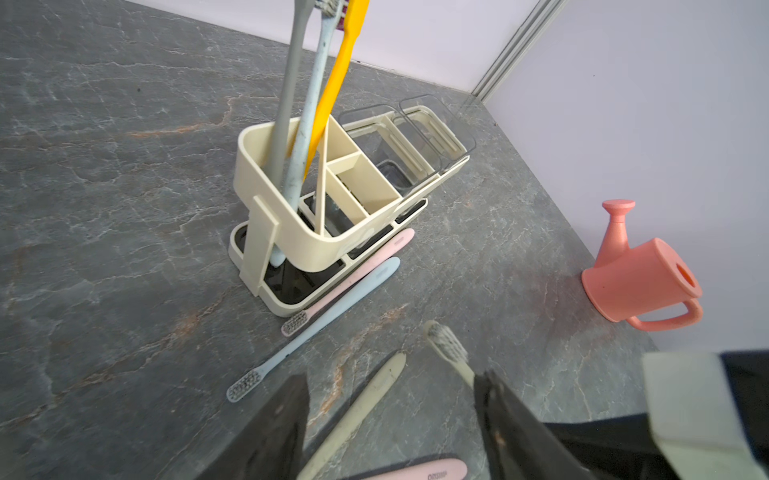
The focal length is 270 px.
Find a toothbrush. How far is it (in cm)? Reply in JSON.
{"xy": [252, 379], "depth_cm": 17.8}
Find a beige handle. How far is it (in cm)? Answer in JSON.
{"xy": [385, 377], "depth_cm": 22.5}
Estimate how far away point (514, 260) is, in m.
0.42
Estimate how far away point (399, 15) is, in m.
0.49
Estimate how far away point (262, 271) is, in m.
0.18
